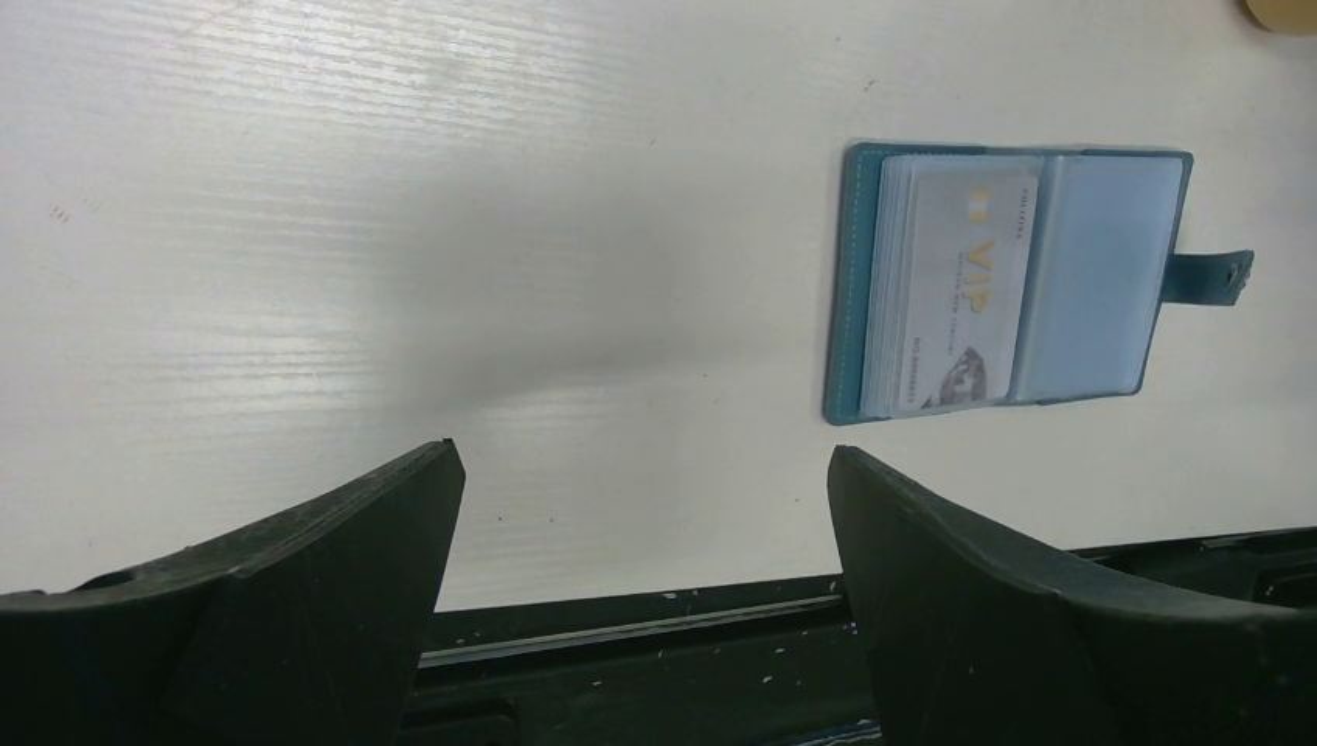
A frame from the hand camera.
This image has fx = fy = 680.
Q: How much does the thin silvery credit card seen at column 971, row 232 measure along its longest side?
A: 8.8 centimeters.
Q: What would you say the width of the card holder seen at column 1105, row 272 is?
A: 10.1 centimeters.
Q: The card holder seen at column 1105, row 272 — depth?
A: 26.8 centimeters.
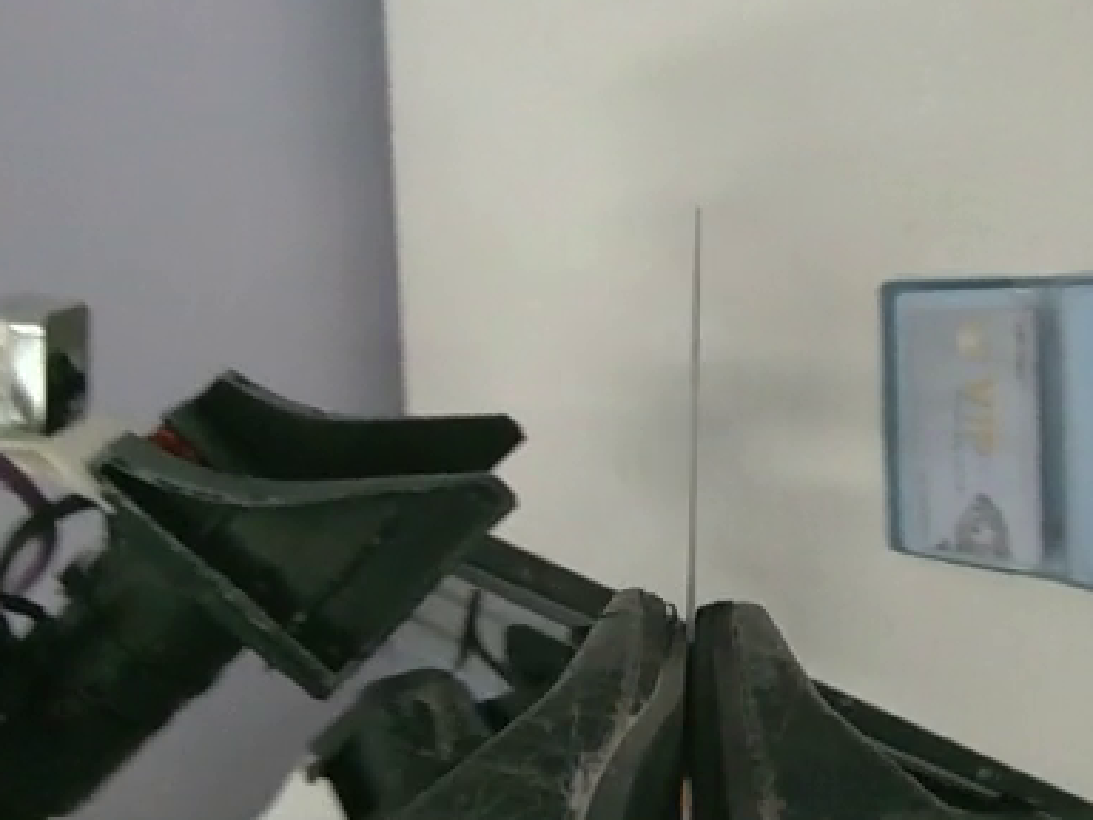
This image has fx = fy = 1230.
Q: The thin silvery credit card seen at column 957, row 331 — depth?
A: 42.6 centimeters.
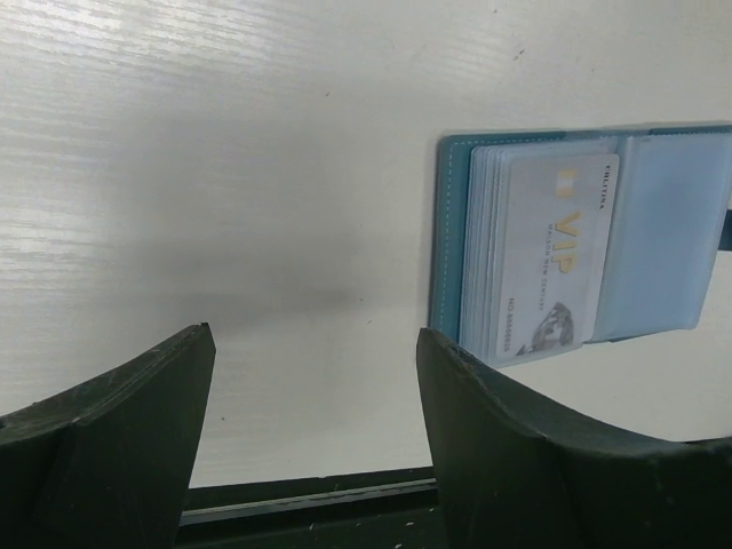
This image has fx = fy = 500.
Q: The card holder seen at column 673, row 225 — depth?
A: 22.5 centimeters.
